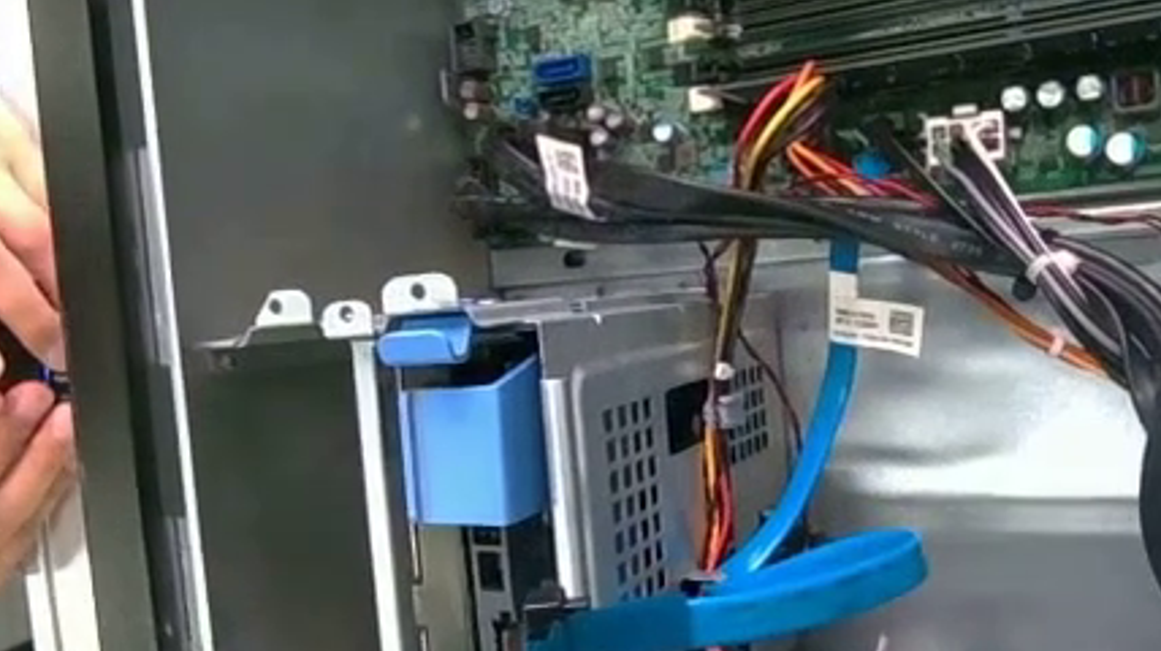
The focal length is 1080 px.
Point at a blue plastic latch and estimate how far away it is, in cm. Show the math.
Position in the image: (470, 438)
Edges: (402, 449), (543, 439)
Span in the image = √((543 − 402)² + (449 − 439)²) = 141 px
Physical span ≈ 2.7 cm
Depth = focal length × physical span / span in the image = 1080 × 2.7 / 141 = 20.7 cm
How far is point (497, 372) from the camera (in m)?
0.210
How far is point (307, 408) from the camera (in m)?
0.275
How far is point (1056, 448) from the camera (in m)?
0.302
